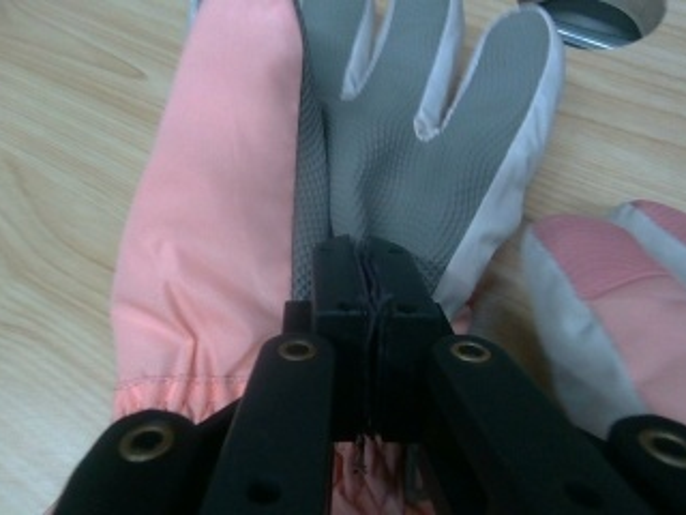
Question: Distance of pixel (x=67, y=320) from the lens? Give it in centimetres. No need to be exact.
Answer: 14 cm

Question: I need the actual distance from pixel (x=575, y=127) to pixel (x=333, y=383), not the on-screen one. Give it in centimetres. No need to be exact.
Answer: 13 cm

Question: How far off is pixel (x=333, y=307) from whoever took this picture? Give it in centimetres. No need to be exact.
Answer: 8 cm

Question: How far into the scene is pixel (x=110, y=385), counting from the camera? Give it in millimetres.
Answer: 132 mm

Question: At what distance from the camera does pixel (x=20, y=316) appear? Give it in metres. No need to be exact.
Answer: 0.14 m

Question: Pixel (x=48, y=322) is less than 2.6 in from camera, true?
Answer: nope

